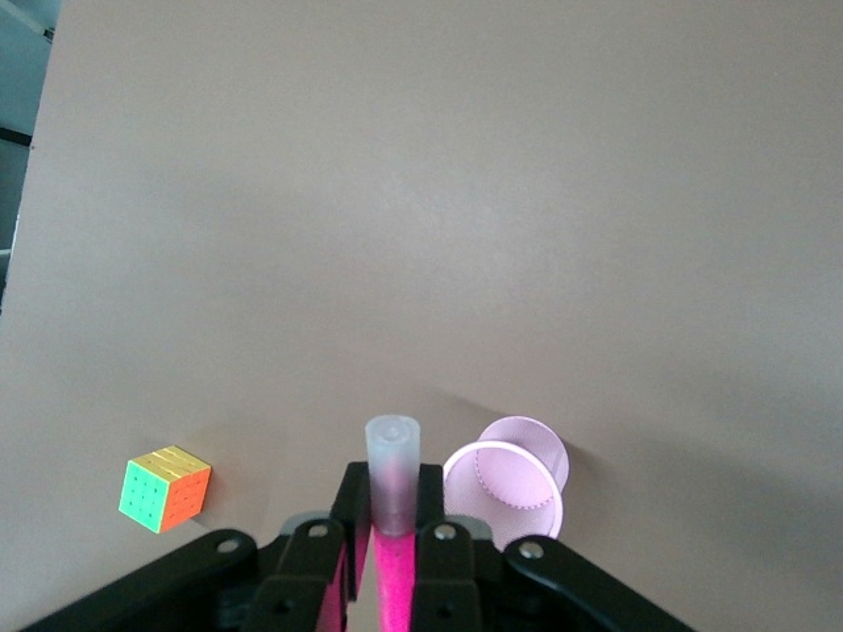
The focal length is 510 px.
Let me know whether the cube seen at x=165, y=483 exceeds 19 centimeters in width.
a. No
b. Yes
a. No
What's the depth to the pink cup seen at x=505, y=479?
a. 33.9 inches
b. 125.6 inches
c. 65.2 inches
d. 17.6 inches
d. 17.6 inches
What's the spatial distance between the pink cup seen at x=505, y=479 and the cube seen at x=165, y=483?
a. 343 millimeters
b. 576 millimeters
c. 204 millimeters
a. 343 millimeters
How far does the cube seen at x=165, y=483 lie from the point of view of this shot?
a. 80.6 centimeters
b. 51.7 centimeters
b. 51.7 centimeters
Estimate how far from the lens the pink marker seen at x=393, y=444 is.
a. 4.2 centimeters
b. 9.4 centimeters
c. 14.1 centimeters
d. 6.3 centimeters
c. 14.1 centimeters
